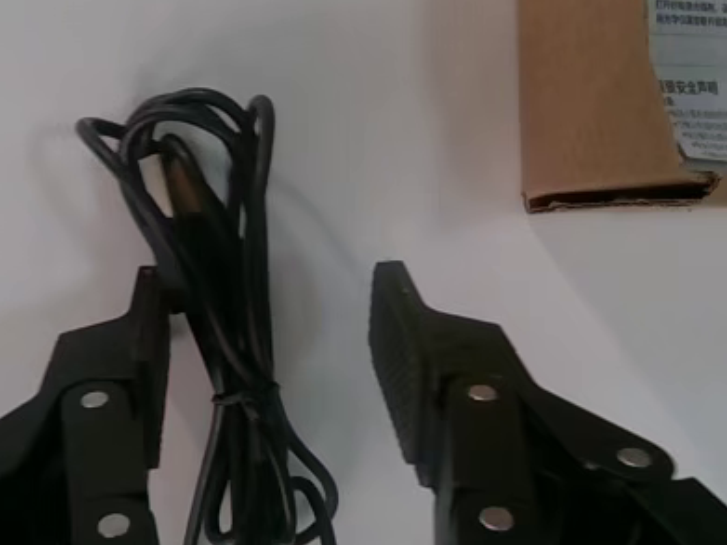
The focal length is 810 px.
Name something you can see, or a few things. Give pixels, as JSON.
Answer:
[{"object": "thin cord", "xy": [201, 198]}]

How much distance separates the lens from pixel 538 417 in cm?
12.1

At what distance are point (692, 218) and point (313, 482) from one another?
14.0 cm

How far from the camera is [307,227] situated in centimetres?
19.2

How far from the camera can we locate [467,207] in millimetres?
215

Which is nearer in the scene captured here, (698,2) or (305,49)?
(305,49)

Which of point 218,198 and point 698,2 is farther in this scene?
point 698,2

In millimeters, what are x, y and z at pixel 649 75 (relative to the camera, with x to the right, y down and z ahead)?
(55, -39, 173)

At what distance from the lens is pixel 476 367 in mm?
129

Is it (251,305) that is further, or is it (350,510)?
(350,510)

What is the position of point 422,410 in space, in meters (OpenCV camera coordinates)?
(0.009, 0.022, 0.132)

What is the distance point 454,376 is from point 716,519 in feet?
0.127

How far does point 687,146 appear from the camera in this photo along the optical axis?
0.782ft

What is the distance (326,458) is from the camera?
7.72 inches

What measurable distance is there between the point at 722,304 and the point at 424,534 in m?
0.118

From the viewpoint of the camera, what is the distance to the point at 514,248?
223mm

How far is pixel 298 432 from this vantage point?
0.192 m
